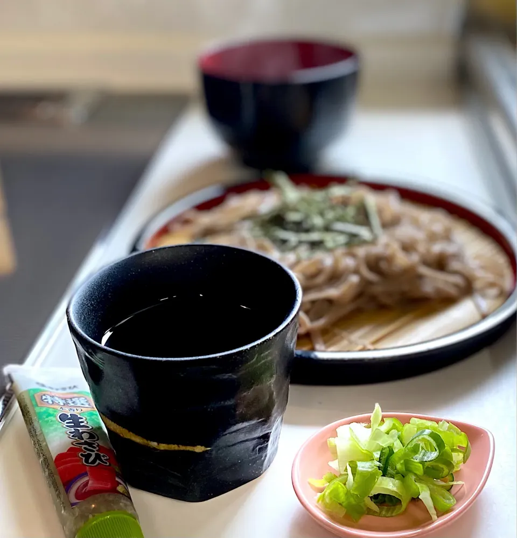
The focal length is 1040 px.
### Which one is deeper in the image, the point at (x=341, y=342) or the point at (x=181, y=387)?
It would be the point at (x=341, y=342).

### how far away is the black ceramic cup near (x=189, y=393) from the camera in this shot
Looks like 14.0in.

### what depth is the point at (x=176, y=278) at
Roughly 16.9in from the viewpoint.

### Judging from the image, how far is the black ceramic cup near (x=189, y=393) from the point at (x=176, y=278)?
Looks like 3.3in.

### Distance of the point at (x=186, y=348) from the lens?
Somewhere near 15.7in.

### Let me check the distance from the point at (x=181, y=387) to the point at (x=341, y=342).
Best guess: 5.2in.

